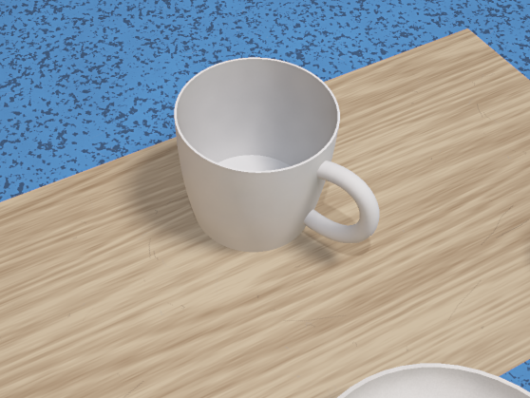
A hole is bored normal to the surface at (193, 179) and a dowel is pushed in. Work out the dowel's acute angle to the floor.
About 3°.

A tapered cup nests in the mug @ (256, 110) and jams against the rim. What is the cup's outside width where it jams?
About 0.08m.

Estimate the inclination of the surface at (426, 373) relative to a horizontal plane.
About 83°.

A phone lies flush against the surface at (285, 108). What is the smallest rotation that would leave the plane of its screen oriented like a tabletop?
About 86°.

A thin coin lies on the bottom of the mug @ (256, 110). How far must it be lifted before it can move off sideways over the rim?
About 0.07m.

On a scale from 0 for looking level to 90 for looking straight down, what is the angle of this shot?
About 50°.

